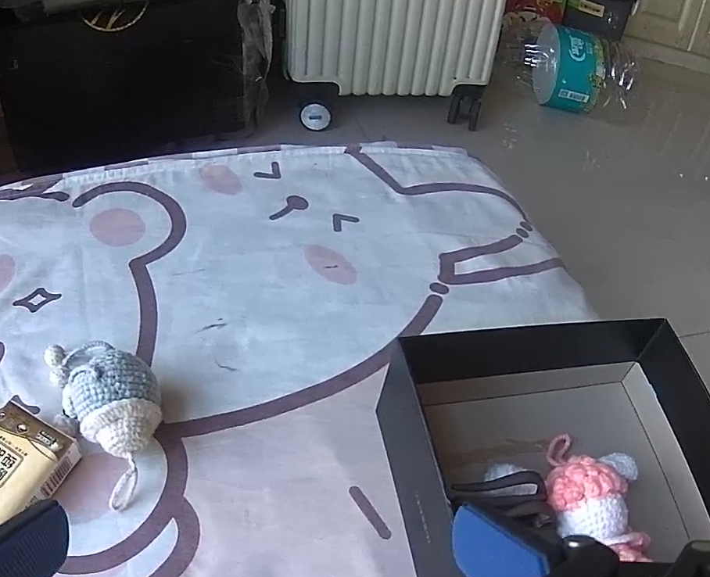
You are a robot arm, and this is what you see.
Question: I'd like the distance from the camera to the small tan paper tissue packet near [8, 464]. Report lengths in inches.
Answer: 10.4 inches

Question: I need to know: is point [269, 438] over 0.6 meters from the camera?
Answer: no

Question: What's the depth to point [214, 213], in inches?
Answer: 18.6 inches

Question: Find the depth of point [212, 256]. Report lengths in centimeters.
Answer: 43.6 centimeters

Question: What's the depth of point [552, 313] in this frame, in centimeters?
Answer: 44.1 centimeters

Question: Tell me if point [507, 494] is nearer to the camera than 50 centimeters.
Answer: yes

